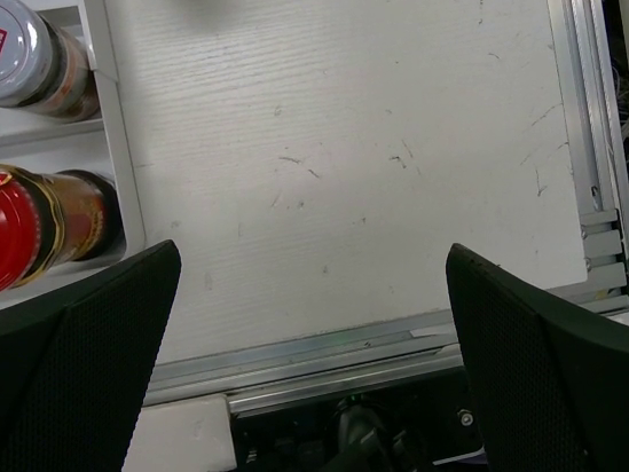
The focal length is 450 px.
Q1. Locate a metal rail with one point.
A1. 576,94

